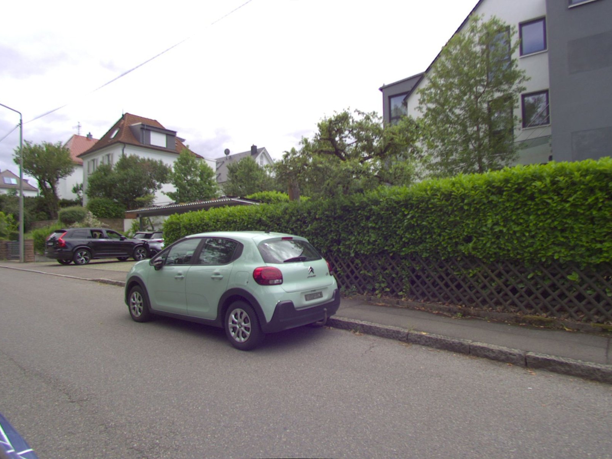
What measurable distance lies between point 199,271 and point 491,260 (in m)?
5.13

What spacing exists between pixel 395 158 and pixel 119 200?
25.4m

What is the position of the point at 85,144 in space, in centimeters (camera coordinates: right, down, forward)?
(-2799, -1043, 4762)

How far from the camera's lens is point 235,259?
4890 millimetres

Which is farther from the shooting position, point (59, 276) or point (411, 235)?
point (59, 276)

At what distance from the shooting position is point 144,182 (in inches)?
1192

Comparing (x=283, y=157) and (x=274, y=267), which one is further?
(x=283, y=157)

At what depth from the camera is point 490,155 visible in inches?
520

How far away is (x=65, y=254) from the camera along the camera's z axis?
17185 millimetres

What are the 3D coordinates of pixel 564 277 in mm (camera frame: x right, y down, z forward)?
(3620, 648, 5440)

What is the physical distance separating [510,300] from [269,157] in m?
53.5

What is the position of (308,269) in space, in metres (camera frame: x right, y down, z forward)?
(0.03, 0.51, 4.98)

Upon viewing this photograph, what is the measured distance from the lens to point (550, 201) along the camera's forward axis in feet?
18.4

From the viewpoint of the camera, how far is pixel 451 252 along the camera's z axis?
650 cm

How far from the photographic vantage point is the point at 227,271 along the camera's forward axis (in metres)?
4.92

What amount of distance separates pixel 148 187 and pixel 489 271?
32037mm

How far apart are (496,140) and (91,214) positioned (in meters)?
26.7

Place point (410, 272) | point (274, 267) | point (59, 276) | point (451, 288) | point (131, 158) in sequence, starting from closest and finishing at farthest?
point (274, 267), point (451, 288), point (410, 272), point (59, 276), point (131, 158)

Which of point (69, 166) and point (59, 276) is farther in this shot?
point (69, 166)

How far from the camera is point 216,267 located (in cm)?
523

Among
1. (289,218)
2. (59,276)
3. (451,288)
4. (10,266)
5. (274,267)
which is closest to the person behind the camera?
(274,267)

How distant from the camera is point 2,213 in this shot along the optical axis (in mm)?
35610

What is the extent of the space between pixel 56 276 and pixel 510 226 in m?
14.7
